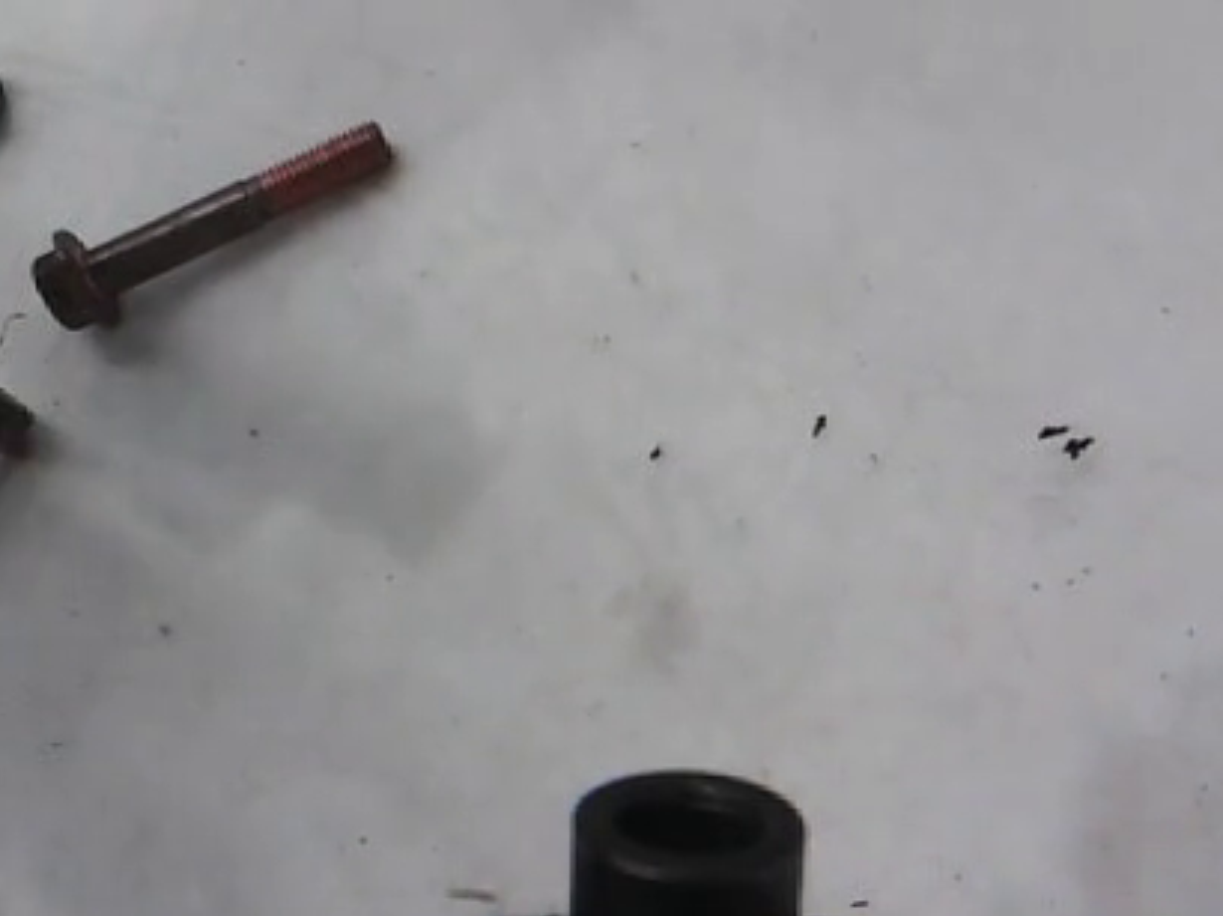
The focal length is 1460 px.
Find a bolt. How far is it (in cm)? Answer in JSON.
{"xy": [85, 281], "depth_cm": 28.0}
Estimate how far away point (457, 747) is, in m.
0.25
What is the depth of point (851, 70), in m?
0.27
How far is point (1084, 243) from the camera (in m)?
0.25
